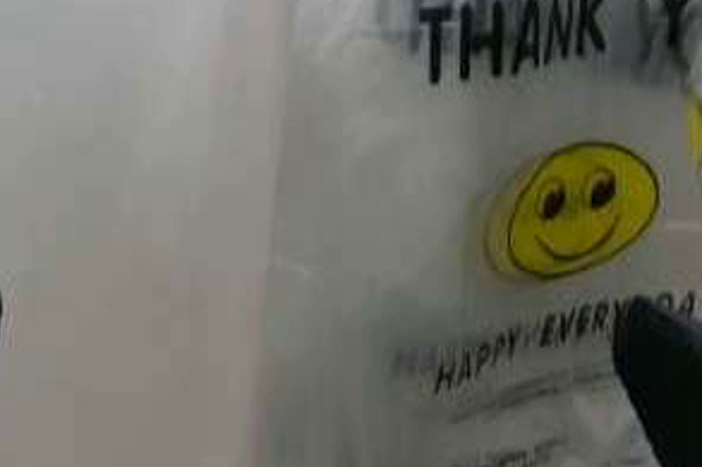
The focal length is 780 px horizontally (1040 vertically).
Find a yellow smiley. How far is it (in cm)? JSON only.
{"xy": [585, 202], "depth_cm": 46.9}
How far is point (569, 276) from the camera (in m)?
0.48
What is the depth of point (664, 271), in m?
0.49
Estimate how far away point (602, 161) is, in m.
0.47
